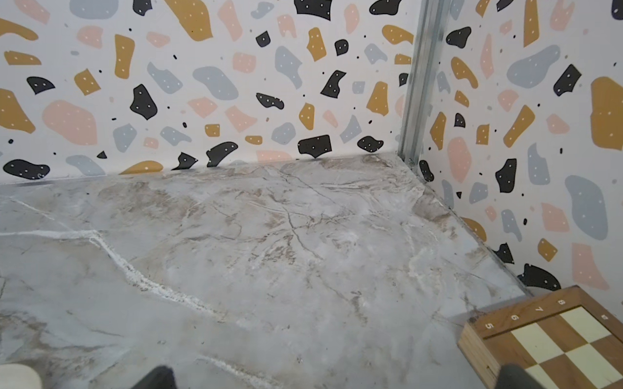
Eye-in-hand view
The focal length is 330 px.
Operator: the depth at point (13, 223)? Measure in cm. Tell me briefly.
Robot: Depth: 37.8 cm.
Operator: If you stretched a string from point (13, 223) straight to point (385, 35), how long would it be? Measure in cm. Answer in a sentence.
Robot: I'd say 50.7 cm.
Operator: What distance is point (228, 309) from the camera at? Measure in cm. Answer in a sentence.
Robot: It's 28.9 cm away.
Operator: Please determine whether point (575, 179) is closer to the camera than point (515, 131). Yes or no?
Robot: yes
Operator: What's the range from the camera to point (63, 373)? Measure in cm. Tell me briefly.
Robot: Somewhere near 24.4 cm.
